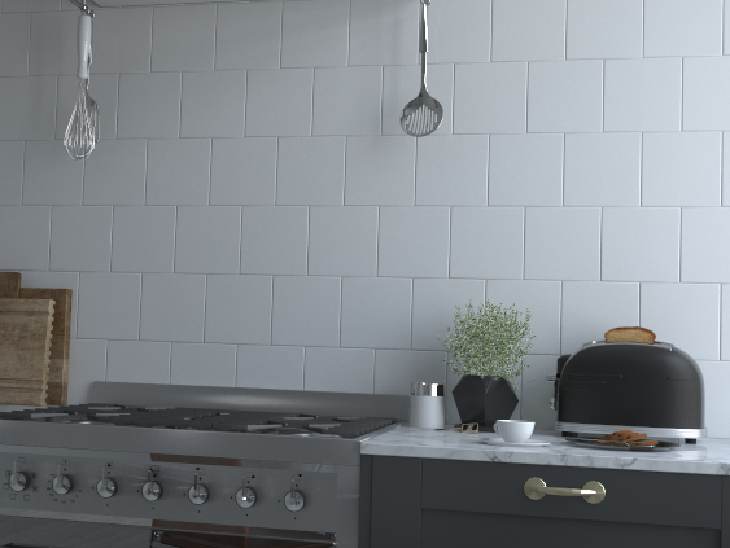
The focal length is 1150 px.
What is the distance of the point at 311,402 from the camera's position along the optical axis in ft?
8.79

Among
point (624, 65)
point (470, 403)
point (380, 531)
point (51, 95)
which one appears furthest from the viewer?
point (51, 95)

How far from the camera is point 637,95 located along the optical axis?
2.61m

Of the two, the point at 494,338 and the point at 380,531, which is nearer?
the point at 380,531

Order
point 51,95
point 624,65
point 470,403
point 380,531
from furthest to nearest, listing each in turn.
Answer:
point 51,95 → point 624,65 → point 470,403 → point 380,531

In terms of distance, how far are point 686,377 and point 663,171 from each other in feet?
1.65

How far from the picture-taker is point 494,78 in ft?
8.77

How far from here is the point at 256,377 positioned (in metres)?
2.72

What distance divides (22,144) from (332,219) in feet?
2.74

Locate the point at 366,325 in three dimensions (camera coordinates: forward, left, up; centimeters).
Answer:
(269, 0, -12)

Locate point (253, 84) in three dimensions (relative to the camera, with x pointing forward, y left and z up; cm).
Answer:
(278, 27, 46)

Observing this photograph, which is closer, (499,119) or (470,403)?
(470,403)

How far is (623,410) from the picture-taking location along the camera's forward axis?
2347 millimetres

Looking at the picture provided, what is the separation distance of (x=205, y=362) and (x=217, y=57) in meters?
0.75

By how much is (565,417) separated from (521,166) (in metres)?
0.60

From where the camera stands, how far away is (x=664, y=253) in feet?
8.47

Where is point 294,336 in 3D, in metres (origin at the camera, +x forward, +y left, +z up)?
(2.72, 0.17, -0.15)

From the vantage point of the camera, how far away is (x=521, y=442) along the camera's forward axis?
2123 mm

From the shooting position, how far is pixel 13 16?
290 cm

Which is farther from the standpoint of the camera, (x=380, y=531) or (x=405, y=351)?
(x=405, y=351)

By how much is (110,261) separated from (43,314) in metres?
0.21

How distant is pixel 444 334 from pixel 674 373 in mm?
540

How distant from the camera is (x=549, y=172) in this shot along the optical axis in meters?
2.64
